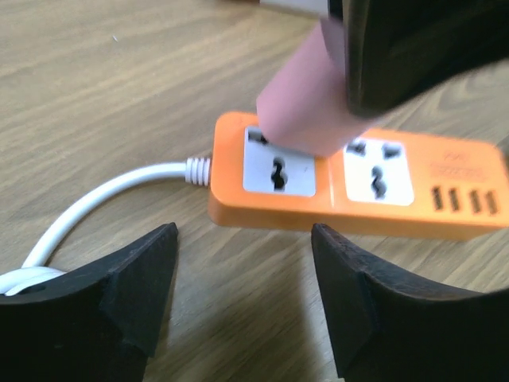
Question: Turned a quarter turn clockwise, would the orange power strip sit above the pink plug in the picture?
Answer: no

Question: Which side of the image, right or left, is nearer to the orange power strip?
Answer: right

